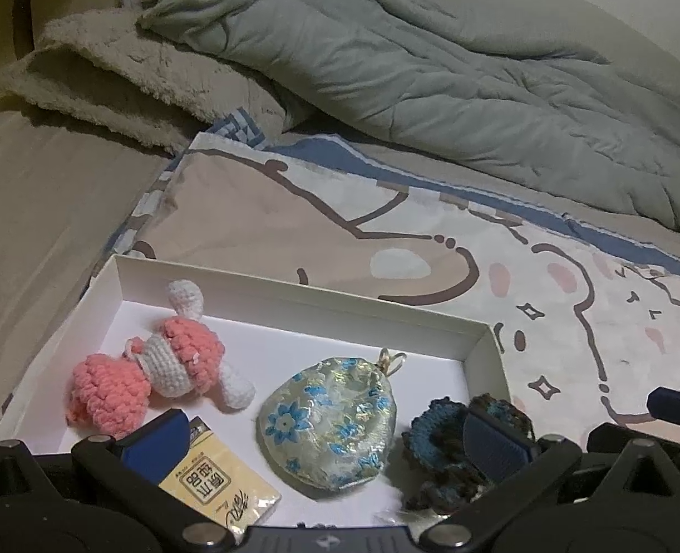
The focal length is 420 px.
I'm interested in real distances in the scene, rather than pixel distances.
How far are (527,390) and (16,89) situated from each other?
0.785 m

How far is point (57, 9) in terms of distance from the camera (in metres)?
0.617

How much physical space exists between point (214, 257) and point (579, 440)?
36.9cm

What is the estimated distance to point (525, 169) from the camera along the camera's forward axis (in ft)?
2.137

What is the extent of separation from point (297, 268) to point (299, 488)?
21.0 cm

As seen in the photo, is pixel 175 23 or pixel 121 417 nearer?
pixel 121 417

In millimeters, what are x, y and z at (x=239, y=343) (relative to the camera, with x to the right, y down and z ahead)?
(-77, 51, 309)

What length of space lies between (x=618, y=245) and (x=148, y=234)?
2.187 feet

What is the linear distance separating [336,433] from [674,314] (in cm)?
54.7

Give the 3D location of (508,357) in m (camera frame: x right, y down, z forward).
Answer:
(0.155, 0.071, 0.355)

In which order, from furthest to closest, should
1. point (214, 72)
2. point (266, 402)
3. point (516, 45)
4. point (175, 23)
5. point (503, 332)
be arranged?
point (516, 45), point (214, 72), point (175, 23), point (503, 332), point (266, 402)

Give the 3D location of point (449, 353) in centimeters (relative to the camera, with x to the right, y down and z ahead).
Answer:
(9.4, 6.4, 34.0)

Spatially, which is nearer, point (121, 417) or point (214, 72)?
point (121, 417)

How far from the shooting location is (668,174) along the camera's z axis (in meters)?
0.664

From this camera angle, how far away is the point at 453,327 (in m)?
0.324

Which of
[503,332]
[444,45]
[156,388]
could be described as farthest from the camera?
[444,45]

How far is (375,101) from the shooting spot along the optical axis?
58.3cm

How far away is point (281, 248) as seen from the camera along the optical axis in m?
0.405

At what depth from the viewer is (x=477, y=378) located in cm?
31.9

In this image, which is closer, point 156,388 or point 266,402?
point 156,388

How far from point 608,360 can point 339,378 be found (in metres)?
0.313

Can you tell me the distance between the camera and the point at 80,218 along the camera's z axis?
15.45 inches

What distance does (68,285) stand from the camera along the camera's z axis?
12.84 inches
